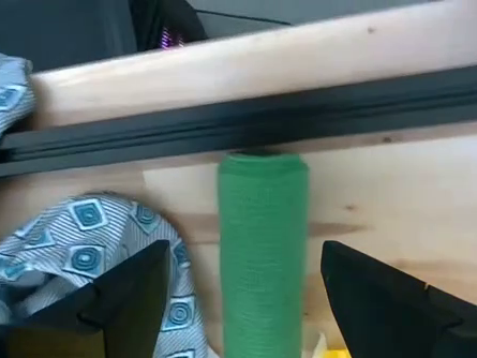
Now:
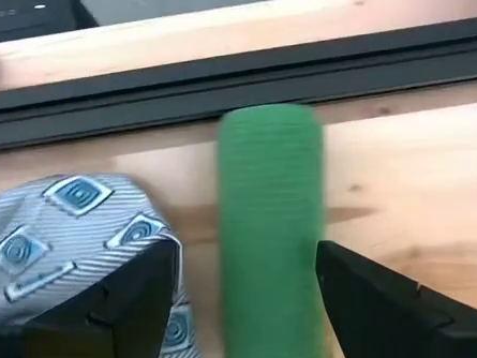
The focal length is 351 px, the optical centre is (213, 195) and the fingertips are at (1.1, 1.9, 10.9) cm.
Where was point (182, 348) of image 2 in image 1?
[187, 327]
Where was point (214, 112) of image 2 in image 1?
[220, 149]
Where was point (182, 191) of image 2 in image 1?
[194, 200]
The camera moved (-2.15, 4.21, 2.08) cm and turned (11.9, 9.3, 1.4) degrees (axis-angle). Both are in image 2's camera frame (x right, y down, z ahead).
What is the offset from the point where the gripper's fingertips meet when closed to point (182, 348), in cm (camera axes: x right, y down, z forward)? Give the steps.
Match in image 1: (187, 327)
Lens distortion: small
Corrected for the turn = (187, 327) rotated by (-11.9, -9.3, -1.4) degrees = (127, 425)
Disparity in y = 425 - 348 = 77 px
Pixels from centre = 425 - 195 = 230 px
Depth = (focal length * move down - pixels from centre * move ahead) / disparity = (351 * 4.21 - 230 * 2.08) / 77 = (1477.71 - 478.4) / 77 = 999.31 / 77 = 13.0 cm
Right of the camera = (x - centre x) * depth / focal length = (182 - 213) * 13.0 / 351 = -1.1 cm
Down from the camera = (y - centre y) * depth / focal length = (348 - 195) * 13.0 / 351 = 5.7 cm
Offset = (right, down, depth) - fingertips = (-1.1, 5.7, 13.0) - (1.1, 1.9, 10.9) = (-2.2, 3.8, 2.1) cm
Would closing now pinch that exact spot? no
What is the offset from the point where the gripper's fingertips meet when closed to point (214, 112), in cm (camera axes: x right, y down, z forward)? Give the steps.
Match in image 1: (220, 149)
Lens distortion: small
Corrected for the turn = (220, 149) rotated by (-11.9, -9.3, -1.4) degrees = (162, 223)
Disparity in y = 223 - 112 = 111 px
Pixels from centre = 223 - 195 = 28 px
Depth = (focal length * move down - pixels from centre * move ahead) / disparity = (351 * 4.21 - 28 * 2.08) / 111 = (1477.71 - 58.24) / 111 = 1419.47 / 111 = 12.8 cm
Right of the camera = (x - centre x) * depth / focal length = (214 - 213) * 12.8 / 351 = 0.0 cm
Down from the camera = (y - centre y) * depth / focal length = (112 - 195) * 12.8 / 351 = -3.0 cm
Offset = (right, down, depth) - fingertips = (0.0, -3.0, 12.8) - (1.1, 1.9, 10.9) = (-1.1, -4.9, 1.9) cm
Would closing now pinch that exact spot? no
